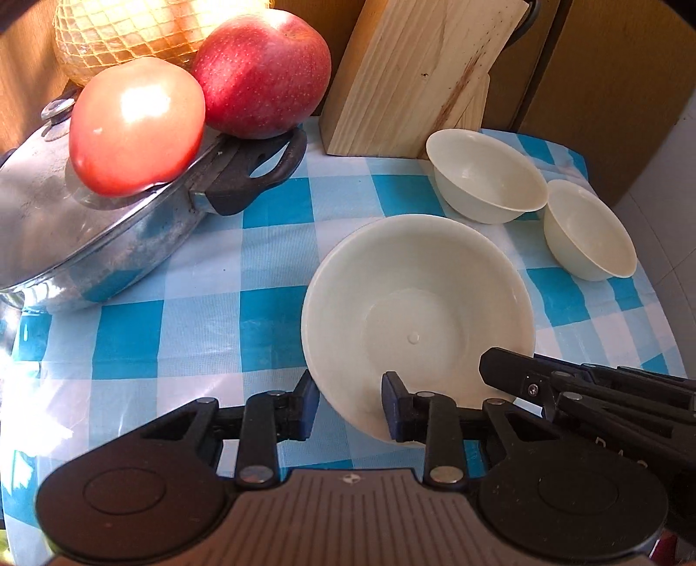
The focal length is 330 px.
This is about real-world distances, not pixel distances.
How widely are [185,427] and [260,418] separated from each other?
2.4 cm

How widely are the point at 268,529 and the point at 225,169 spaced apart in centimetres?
18.2

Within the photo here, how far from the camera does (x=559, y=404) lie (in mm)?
79

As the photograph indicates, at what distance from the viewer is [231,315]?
19.8 cm

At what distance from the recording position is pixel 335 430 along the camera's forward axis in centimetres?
17.0

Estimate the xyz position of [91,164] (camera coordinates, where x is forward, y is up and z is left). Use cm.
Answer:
(9.2, 5.6, 10.6)

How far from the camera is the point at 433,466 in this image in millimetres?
62

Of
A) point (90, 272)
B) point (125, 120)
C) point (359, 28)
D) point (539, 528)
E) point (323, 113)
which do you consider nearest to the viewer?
point (539, 528)

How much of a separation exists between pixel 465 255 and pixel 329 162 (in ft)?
0.594

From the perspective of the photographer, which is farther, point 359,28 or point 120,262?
point 359,28

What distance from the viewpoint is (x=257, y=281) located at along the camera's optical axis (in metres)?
0.212

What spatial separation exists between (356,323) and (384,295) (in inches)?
0.88

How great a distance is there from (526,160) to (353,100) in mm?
173

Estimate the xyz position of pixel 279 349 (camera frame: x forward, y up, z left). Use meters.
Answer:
(0.190, -0.028, 0.043)

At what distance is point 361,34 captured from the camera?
0.206 metres

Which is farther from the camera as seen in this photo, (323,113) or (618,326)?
(323,113)

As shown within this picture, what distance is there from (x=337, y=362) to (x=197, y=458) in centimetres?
9.4

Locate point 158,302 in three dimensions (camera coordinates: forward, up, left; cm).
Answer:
(19.5, 0.0, 13.2)

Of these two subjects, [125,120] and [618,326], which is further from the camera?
[618,326]

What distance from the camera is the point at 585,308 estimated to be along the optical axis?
0.233 m

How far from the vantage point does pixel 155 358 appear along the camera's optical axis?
0.579 feet

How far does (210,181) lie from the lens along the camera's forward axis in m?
0.166

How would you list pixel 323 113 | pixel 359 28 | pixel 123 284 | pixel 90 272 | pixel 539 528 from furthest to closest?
pixel 323 113 → pixel 359 28 → pixel 123 284 → pixel 90 272 → pixel 539 528
